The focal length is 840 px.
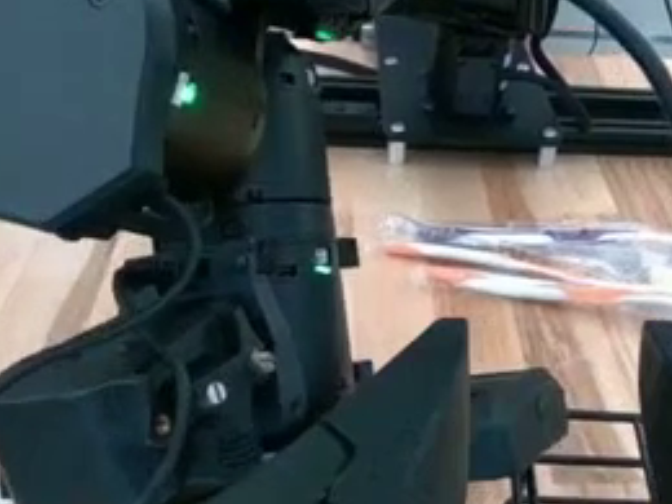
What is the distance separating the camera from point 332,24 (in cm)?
24.6

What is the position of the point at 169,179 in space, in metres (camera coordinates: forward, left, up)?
(0.221, 0.041, 0.019)

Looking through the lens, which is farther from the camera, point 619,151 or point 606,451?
point 619,151

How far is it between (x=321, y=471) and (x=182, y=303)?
0.173 metres

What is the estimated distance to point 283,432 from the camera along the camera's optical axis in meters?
0.234

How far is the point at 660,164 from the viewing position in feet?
1.938

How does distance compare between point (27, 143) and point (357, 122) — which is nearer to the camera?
point (27, 143)

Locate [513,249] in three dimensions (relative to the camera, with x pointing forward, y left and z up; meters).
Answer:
(0.502, -0.108, 0.002)

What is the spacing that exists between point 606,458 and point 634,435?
0.087 ft

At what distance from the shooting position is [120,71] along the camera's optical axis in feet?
0.609

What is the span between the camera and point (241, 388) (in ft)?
0.718

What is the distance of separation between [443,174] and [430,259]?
95mm

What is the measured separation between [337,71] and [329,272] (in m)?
0.443

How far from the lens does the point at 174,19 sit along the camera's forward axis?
206 millimetres

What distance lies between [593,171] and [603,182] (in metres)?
0.013

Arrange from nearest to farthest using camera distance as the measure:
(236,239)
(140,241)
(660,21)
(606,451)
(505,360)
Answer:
(236,239) < (606,451) < (505,360) < (140,241) < (660,21)

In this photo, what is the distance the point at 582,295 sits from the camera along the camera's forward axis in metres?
0.470

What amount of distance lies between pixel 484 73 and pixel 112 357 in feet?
1.349

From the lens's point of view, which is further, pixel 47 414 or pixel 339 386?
pixel 339 386

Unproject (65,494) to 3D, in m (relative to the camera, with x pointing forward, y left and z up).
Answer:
(0.219, 0.064, -0.058)

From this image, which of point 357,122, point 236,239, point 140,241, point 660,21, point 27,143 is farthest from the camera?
point 660,21

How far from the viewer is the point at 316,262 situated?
258 millimetres

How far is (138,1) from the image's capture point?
18.6 cm
